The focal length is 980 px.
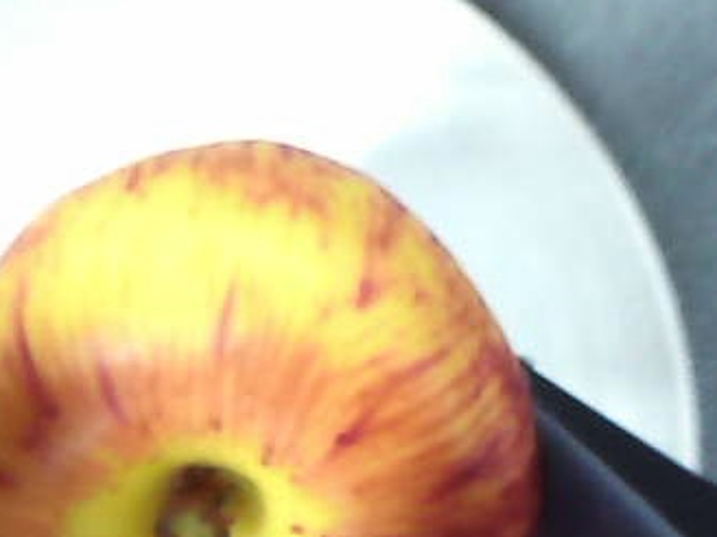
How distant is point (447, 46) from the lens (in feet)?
0.629

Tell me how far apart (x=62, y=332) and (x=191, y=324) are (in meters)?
0.012

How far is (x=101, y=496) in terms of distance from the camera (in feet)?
0.296

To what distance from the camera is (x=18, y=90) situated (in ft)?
0.674

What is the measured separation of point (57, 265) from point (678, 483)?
64mm

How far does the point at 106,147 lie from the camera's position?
0.211 m

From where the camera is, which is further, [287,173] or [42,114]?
[42,114]

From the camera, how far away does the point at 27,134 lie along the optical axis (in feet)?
0.685

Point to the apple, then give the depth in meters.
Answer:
(228, 433), 0.089 meters

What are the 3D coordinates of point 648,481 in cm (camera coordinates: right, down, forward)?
(2.8, 2.0, 10.2)

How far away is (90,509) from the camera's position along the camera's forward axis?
90mm

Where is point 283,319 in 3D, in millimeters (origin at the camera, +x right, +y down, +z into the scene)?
(-7, 5, 89)

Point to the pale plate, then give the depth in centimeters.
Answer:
[158,53], 20.5 centimeters

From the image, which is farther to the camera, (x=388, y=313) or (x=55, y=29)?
(x=55, y=29)

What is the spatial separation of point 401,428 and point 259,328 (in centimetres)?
1.6

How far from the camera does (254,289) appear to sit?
89 millimetres

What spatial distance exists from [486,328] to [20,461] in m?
0.047

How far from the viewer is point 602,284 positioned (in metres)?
0.191

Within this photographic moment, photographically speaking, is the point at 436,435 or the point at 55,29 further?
the point at 55,29
